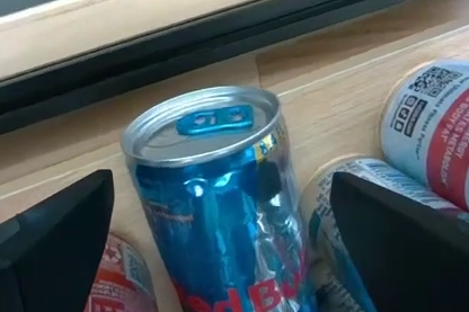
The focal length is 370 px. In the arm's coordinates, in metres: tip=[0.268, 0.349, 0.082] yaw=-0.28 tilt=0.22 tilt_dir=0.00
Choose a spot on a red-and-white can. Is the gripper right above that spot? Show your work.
Red-and-white can: pixel (463, 124)
Spot straight below the gripper: (224, 186)
Offset right in the picture: about 0.088 m
Offset up in the picture: about 0.013 m
Picture right, in the arm's axes = (cos(yaw), sin(yaw)) = (cos(-0.28), sin(-0.28)) = (0.961, -0.276)
Picture up, in the arm's axes = (-sin(yaw), cos(yaw)) = (0.276, 0.961)
Move = offset right * picture right + offset up * picture up = 0.088 * (0.961, -0.276) + 0.013 * (0.276, 0.961) = (0.088, -0.012) m
Target = tip + move = (0.268, 0.349) + (0.088, -0.012) = (0.356, 0.337) m
Distance to move = sqrt(0.088^2 + (-0.012)^2) = 0.089 m
Lined up (within 0.02 m)? 0.089 >= 0.02, so no
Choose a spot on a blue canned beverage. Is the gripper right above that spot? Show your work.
Blue canned beverage: pixel (205, 145)
Spot straight below the gripper: (224, 186)
Offset right in the picture: about -0.007 m
Offset up in the picture: about 0.015 m
Picture right, in the arm's axes = (cos(yaw), sin(yaw)) = (cos(-0.28), sin(-0.28)) = (0.961, -0.276)
Picture up, in the arm's axes = (-sin(yaw), cos(yaw)) = (0.276, 0.961)
Move = offset right * picture right + offset up * picture up = -0.007 * (0.961, -0.276) + 0.015 * (0.276, 0.961) = (-0.003, 0.016) m
Target = tip + move = (0.268, 0.349) + (-0.003, 0.016) = (0.265, 0.365) m
Distance to move = sqrt((-0.003)^2 + 0.016^2) = 0.016 m
Lined up (within 0.02 m)? 0.016 < 0.02, so yes
